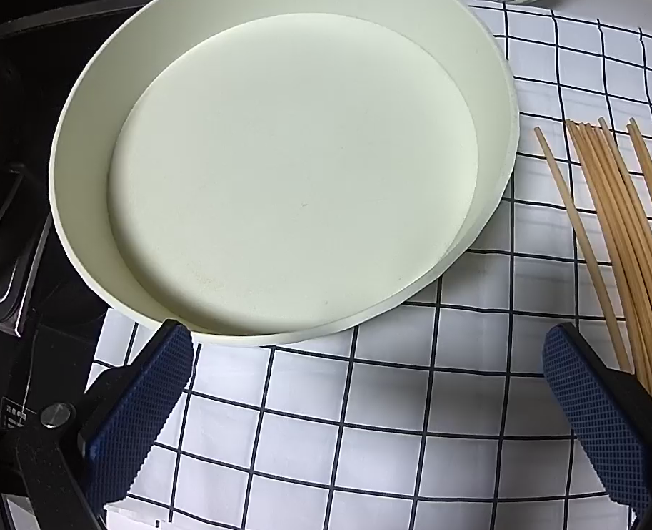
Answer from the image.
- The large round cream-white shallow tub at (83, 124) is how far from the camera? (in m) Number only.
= 0.264
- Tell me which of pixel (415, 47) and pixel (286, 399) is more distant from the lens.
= pixel (415, 47)
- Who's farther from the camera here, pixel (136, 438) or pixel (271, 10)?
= pixel (271, 10)
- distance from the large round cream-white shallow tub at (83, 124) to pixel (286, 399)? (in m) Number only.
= 0.227
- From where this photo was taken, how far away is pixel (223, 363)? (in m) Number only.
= 0.261
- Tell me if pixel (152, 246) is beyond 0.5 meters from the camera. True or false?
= False.
